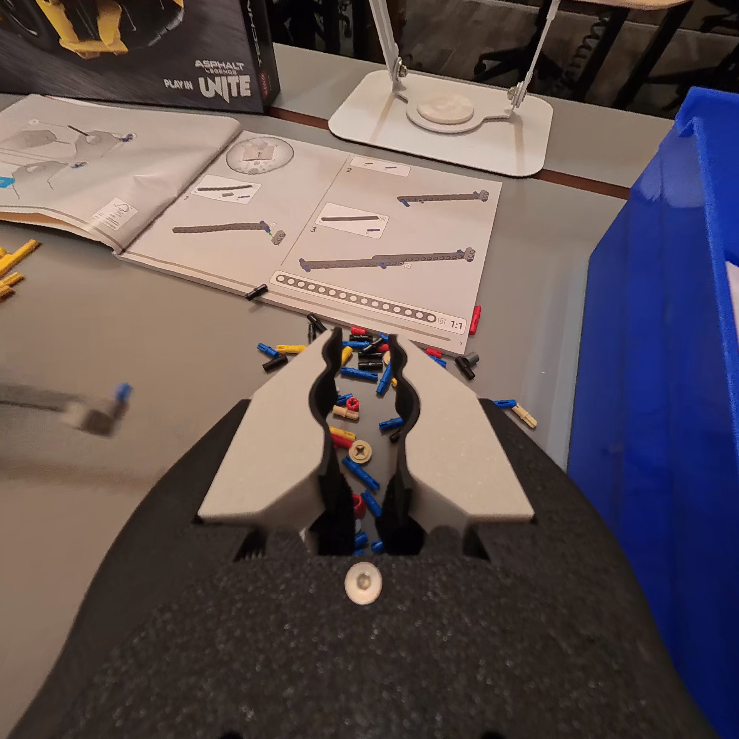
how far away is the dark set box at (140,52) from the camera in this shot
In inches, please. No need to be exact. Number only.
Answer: 12
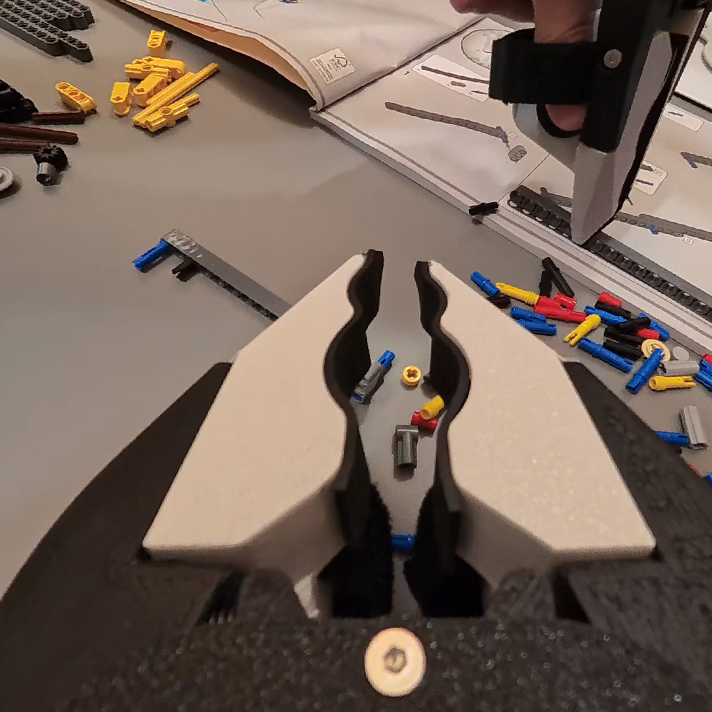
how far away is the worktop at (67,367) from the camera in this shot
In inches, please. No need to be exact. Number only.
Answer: 8
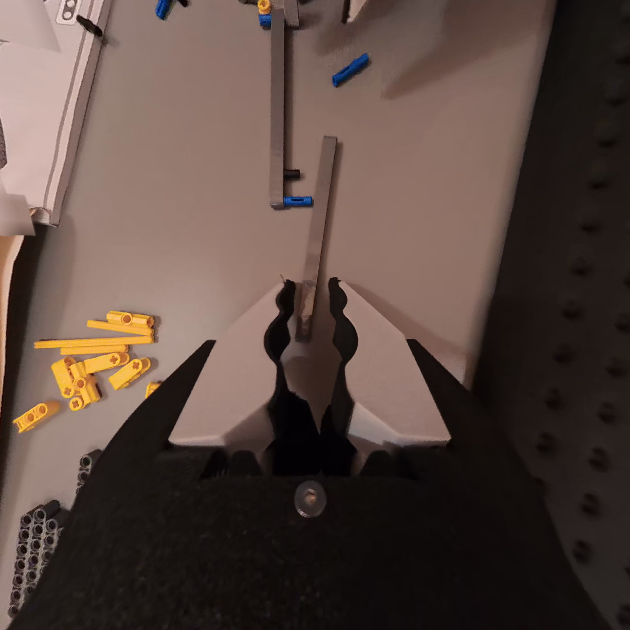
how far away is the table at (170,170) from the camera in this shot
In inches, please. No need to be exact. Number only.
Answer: 6
